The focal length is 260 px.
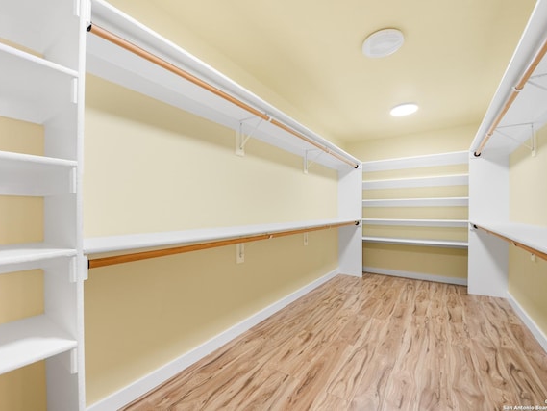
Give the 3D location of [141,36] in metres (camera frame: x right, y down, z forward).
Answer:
(-0.49, -0.63, 0.97)

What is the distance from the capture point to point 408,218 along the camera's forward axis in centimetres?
345

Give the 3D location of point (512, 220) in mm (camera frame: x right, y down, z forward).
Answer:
(2346, 151, 2484)

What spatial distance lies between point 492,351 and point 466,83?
6.75 feet

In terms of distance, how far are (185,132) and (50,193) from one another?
0.76m

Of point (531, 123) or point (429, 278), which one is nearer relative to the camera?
point (531, 123)

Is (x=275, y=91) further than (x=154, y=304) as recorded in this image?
Yes

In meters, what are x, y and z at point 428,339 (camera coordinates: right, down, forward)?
(1.10, 0.95, 1.81)

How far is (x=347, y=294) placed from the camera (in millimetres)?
2769

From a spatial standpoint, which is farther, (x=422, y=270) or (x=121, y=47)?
(x=422, y=270)

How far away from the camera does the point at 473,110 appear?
8.90 feet

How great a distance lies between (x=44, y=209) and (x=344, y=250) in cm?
318

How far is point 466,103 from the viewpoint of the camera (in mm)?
2552

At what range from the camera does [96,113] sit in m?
1.14

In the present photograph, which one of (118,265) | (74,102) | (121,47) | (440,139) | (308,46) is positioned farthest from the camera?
(440,139)

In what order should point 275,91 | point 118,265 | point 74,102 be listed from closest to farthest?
point 74,102 → point 118,265 → point 275,91

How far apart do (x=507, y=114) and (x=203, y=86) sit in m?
1.88

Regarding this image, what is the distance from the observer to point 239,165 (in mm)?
1905

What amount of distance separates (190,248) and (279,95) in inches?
70.4

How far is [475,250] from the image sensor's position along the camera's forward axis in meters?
2.74

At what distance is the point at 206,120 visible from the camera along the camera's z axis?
64.7 inches

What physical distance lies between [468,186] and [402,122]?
1.07m

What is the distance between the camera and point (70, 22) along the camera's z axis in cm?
80
